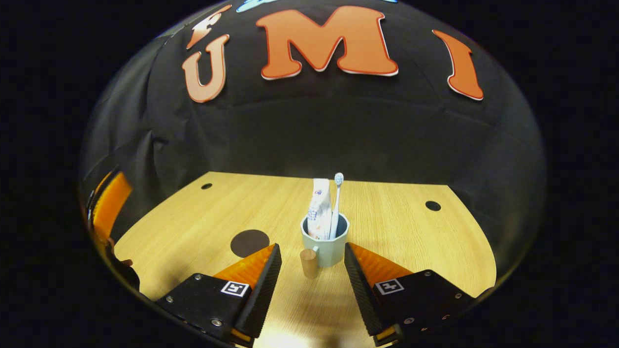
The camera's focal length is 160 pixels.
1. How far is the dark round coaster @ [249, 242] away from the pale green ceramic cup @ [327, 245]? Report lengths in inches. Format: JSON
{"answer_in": 8.1}
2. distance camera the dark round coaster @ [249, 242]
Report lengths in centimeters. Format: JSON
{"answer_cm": 31.5}
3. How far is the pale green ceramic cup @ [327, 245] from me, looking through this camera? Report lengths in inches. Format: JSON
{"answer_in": 8.2}
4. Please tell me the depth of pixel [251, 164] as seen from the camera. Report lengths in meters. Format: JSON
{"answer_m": 0.615}
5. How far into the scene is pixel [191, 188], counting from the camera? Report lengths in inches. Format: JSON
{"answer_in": 22.5}
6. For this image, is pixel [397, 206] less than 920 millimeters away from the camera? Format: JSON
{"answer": true}
